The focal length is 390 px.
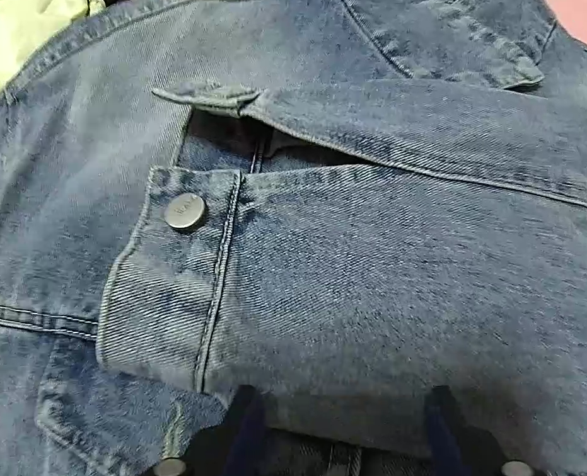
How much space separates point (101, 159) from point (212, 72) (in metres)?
0.070

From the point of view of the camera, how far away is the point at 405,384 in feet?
0.398

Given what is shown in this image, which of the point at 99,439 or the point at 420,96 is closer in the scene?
the point at 99,439

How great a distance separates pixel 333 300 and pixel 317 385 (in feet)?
0.101

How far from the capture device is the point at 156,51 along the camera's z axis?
0.193m

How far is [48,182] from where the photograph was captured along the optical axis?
0.168m

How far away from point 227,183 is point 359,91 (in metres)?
0.076

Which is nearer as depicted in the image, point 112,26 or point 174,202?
point 174,202

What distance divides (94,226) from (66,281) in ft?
0.087

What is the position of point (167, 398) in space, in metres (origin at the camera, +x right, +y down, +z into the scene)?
(-0.047, 0.056, 0.126)

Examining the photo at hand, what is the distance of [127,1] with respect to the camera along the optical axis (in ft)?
0.632

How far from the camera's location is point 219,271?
0.145 metres

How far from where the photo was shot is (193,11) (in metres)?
0.198

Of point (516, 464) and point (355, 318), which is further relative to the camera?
point (355, 318)

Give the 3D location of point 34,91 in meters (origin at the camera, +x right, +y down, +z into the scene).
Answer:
(-0.157, -0.095, 0.186)

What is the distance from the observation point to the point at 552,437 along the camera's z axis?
0.104 m

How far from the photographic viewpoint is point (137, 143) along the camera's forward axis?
0.174 meters
